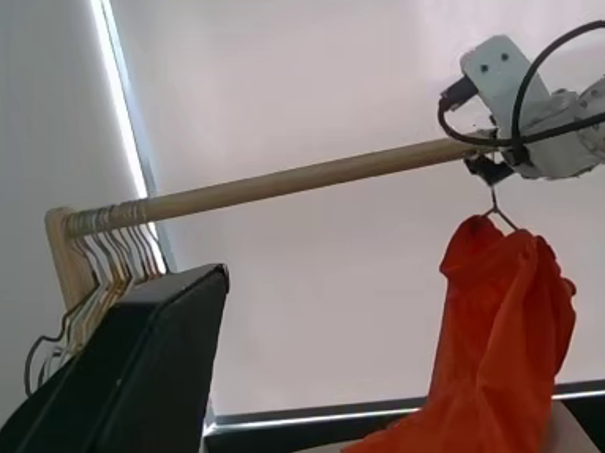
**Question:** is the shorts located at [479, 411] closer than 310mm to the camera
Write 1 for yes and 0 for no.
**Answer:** 0

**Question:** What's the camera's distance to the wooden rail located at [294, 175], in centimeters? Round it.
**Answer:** About 71cm from the camera.

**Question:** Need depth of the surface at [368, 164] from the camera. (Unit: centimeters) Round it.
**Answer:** 71cm from the camera.

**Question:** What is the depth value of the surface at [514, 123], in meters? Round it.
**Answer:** 0.46m or so.

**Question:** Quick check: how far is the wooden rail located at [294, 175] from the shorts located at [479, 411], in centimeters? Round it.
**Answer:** Close to 33cm.

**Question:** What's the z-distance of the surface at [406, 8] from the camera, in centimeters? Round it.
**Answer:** 123cm or so.

